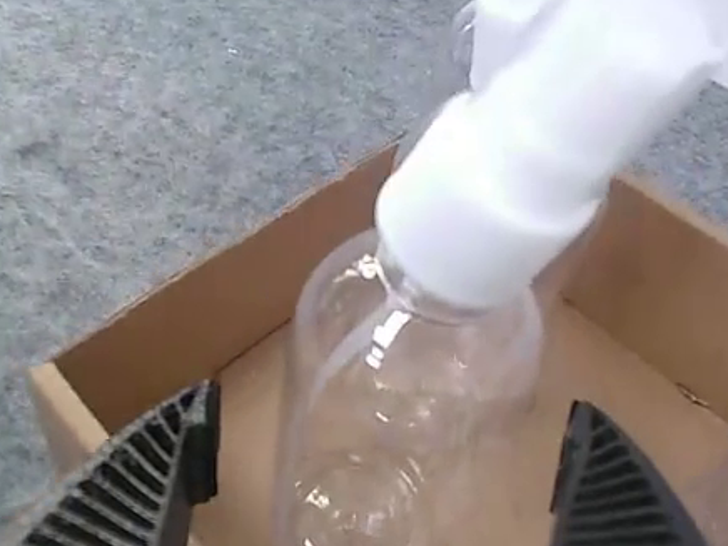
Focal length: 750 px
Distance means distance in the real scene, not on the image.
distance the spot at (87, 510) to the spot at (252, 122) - 11.1 in.
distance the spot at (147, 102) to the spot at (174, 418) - 10.6 in.
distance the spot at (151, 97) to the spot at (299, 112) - 2.9 in.
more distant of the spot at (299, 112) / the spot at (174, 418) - The spot at (299, 112).
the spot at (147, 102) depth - 14.0 in.
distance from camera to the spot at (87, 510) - 3.8 in.
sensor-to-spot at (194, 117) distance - 13.9 in.
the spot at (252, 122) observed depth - 14.1 in.
